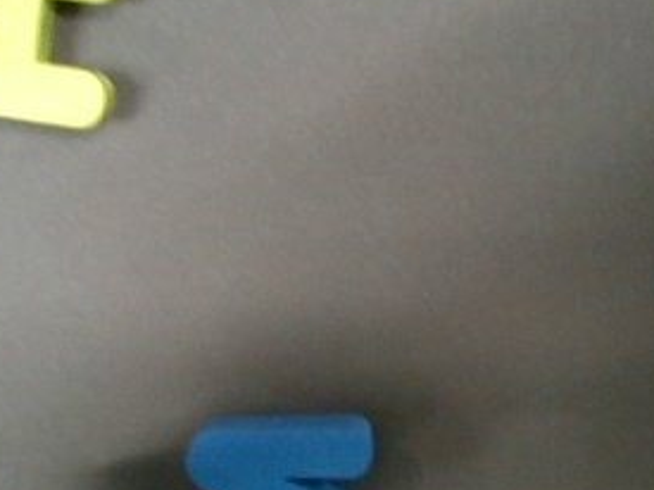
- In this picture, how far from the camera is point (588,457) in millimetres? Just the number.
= 165
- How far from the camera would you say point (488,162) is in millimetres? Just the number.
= 157
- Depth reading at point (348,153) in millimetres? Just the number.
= 156
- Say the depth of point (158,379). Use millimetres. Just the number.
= 162
